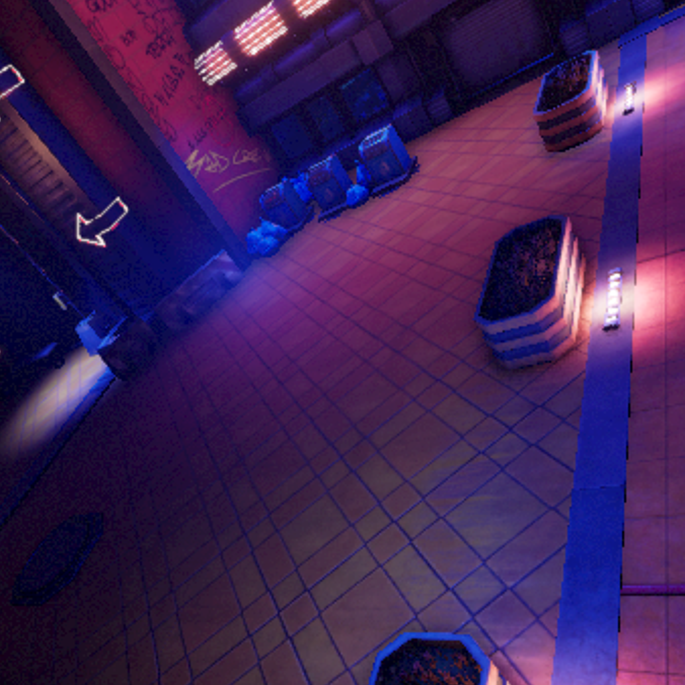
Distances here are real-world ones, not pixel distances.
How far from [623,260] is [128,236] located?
1331cm

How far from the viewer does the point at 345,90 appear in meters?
19.5

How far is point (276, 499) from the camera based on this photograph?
30.2ft

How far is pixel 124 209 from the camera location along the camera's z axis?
18314 millimetres

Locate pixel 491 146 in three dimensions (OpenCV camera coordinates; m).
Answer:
(3.21, -4.16, 15.25)

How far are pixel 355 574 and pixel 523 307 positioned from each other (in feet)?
12.8

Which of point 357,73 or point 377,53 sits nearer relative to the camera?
point 377,53

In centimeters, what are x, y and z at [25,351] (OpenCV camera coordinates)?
(-1201, 43, 2389)

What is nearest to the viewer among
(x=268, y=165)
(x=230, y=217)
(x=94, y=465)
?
(x=94, y=465)

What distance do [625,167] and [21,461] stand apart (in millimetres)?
15442

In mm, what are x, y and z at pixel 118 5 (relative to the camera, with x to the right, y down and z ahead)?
(-5659, -8253, 17136)

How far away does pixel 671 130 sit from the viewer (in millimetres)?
11395

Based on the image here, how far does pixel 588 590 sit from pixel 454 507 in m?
1.89

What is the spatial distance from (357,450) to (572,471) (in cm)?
315

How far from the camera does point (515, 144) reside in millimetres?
14561

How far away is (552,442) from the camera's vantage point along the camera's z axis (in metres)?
7.30

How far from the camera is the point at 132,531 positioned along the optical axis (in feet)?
35.0

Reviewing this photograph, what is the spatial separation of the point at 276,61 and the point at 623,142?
10.8 metres

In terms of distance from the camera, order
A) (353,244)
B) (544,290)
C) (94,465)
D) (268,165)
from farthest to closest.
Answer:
(268,165), (353,244), (94,465), (544,290)

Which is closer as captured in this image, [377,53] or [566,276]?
[566,276]

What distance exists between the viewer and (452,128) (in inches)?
698

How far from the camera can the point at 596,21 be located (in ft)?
52.4

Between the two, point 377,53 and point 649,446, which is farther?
point 377,53
